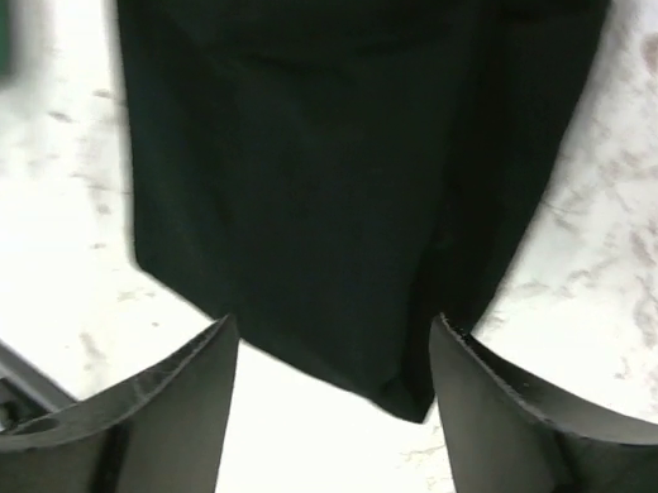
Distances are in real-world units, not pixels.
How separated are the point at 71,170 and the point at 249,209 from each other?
232 millimetres

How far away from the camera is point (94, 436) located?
66 mm

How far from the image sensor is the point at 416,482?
0.959ft

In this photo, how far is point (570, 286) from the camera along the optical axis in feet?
0.738

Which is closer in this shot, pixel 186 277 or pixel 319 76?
pixel 319 76

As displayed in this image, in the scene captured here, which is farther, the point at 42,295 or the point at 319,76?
the point at 42,295

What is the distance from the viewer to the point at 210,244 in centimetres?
30.5

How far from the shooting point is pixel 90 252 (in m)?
0.436

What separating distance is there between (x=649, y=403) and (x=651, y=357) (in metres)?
0.022

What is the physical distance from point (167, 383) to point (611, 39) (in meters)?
0.211

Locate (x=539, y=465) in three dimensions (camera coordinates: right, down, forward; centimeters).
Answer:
(2.9, 3.0, 6.6)

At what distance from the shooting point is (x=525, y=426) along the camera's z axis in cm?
7.2

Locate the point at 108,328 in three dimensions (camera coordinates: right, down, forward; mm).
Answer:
(-199, 74, 445)

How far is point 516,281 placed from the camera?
0.781 ft

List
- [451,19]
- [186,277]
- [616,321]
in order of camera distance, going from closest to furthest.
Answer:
[451,19] < [616,321] < [186,277]

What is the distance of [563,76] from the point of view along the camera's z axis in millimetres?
202

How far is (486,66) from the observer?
0.198m

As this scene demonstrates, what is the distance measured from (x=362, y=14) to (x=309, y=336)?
0.547ft

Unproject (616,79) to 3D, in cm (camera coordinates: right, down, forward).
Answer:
(11.8, -6.9, 20.1)

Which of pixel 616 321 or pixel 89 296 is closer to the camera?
pixel 616 321

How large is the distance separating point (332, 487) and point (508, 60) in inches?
11.13

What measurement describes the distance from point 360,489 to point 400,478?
35mm

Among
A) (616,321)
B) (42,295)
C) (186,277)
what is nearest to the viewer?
(616,321)
